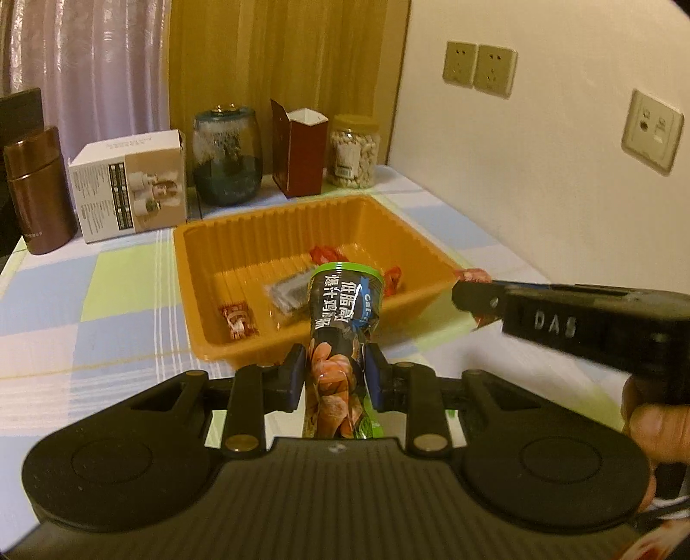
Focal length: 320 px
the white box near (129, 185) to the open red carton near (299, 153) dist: 28.5 cm
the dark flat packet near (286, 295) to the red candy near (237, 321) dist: 5.6 cm
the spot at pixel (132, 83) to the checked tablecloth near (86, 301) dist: 115.9 cm
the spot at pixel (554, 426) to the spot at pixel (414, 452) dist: 3.5 cm
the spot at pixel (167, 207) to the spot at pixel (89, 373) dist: 28.8 cm
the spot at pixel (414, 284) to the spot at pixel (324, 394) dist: 26.9 cm
